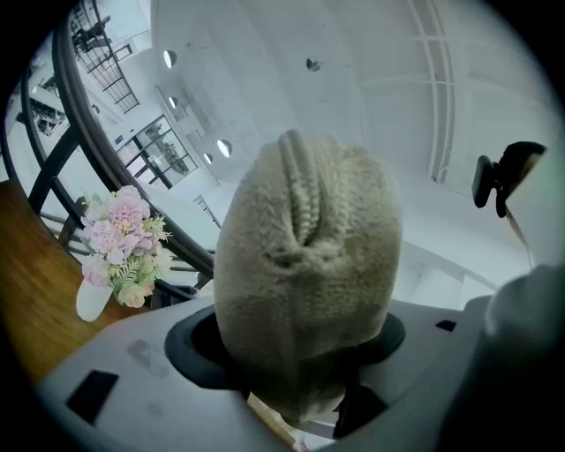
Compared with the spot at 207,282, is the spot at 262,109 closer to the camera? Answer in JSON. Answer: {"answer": false}
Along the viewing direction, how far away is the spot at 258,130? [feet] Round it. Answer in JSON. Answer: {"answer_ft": 11}
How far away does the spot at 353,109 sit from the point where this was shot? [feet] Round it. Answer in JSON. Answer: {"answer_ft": 5}
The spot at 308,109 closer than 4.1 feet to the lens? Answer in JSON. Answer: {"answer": false}
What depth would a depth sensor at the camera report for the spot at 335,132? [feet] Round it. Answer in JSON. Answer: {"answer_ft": 7}
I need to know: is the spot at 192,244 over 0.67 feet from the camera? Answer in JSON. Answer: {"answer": true}
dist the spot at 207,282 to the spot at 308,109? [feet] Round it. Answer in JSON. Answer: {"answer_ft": 12}
